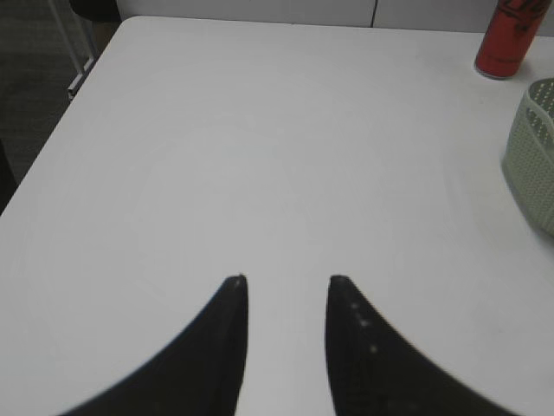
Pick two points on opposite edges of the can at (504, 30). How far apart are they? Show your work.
Real span ≈ 5.8 cm
Edges: (489, 24), (531, 43)
Span in the image = √((531 − 489)² + (43 − 24)²) = 46 px
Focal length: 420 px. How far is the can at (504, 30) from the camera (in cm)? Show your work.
Distance from the camera = focal length × real span ÷ span in the image = 420 × 5.8 ÷ 46 = 53.0 cm
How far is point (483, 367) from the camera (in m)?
0.333
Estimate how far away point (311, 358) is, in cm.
33.9
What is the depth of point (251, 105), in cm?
55.2
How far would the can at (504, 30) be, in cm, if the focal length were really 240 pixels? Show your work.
Distance from the camera = focal length × real span ÷ span in the image = 240 × 5.8 ÷ 46 = 30.3 cm
